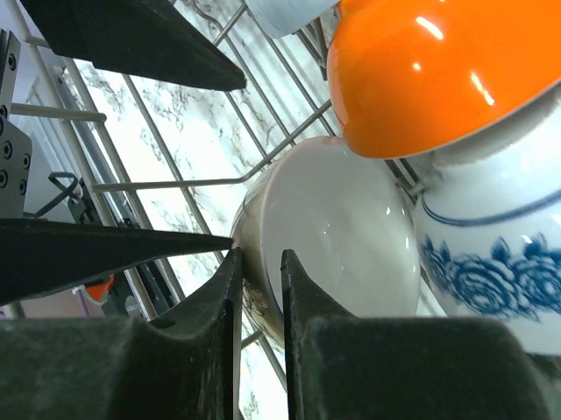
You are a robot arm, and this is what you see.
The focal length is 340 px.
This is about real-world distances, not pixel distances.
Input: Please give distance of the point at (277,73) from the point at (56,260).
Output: 25.1 cm
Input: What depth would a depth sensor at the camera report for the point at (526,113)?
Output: 11.8 cm
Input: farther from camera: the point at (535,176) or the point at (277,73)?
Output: The point at (277,73)
